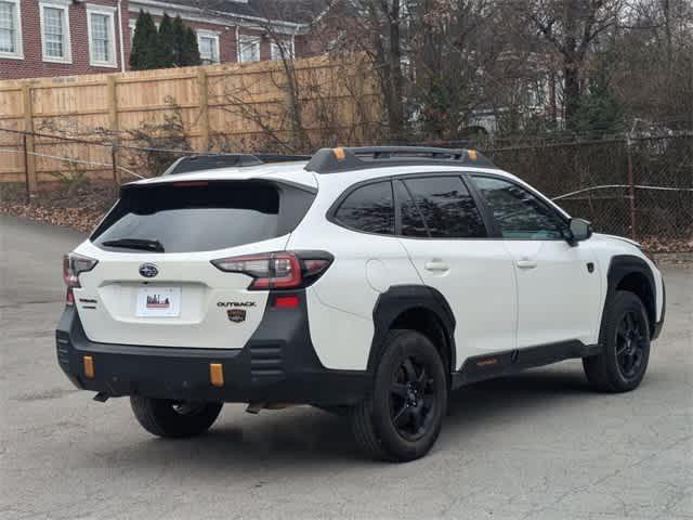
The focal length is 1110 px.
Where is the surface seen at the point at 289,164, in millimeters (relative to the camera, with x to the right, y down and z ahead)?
(-358, -604, 6996)

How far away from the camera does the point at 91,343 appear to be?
6395 millimetres

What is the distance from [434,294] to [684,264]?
11235mm

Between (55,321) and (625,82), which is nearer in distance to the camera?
(55,321)

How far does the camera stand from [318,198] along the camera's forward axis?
243 inches

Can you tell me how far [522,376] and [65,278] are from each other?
13.8 ft

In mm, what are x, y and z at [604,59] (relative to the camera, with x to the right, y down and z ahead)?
(4687, -3646, 20141)

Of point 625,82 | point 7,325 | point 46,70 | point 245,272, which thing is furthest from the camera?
point 46,70

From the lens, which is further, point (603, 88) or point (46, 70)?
point (46, 70)

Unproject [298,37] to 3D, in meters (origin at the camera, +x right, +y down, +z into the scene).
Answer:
(-0.96, -4.43, 22.08)

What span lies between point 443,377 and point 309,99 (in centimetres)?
1513

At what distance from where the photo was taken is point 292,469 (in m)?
6.39

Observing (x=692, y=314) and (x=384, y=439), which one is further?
(x=692, y=314)

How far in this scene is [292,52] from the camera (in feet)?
73.0

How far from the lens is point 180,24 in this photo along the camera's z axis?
3803 cm

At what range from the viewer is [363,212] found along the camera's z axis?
21.2 feet

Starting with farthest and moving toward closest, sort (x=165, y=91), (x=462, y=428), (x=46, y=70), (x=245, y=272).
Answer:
(x=46, y=70) → (x=165, y=91) → (x=462, y=428) → (x=245, y=272)

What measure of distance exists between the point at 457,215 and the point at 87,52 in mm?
37242

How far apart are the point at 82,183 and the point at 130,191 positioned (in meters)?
18.3

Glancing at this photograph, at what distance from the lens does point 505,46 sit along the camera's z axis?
19.8 m

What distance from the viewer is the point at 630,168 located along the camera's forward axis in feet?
56.9

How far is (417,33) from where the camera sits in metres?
19.6

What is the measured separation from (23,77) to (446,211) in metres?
35.0
